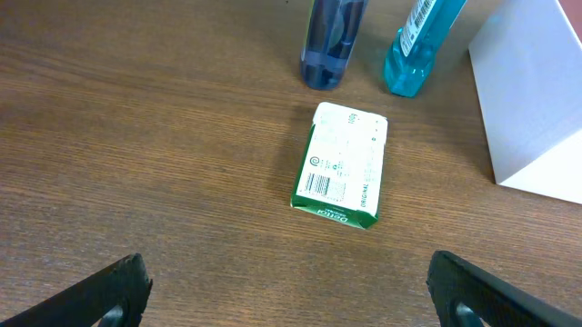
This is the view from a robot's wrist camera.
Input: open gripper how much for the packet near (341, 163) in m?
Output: ~0.054 m
